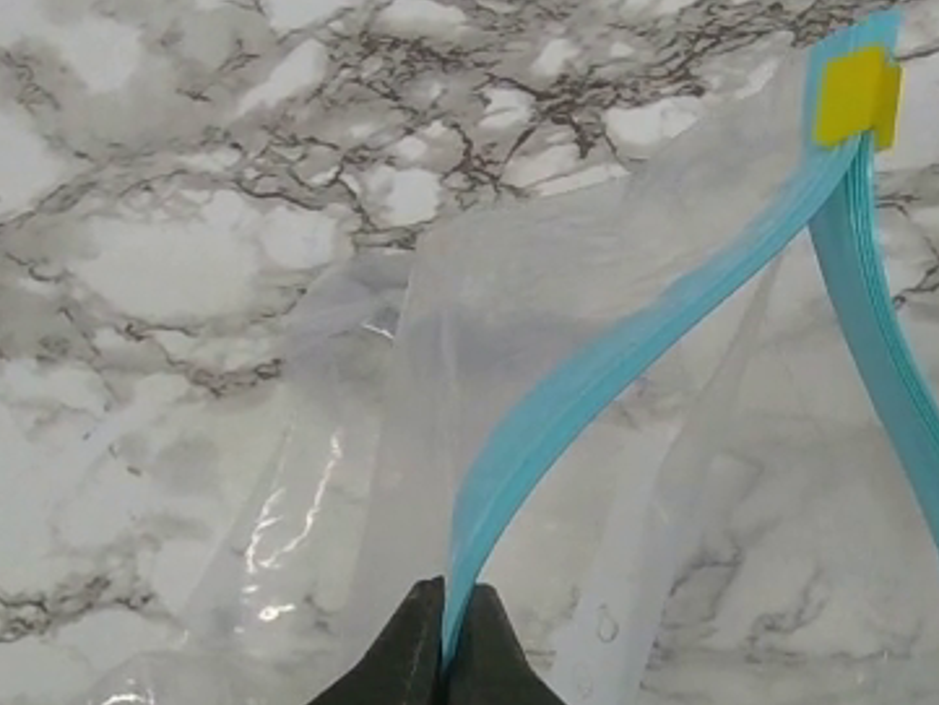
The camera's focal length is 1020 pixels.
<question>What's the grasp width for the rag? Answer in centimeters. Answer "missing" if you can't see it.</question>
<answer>missing</answer>
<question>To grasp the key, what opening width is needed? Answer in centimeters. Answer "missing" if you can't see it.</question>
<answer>missing</answer>
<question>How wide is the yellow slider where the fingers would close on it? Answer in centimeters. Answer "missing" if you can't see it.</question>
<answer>1.2</answer>
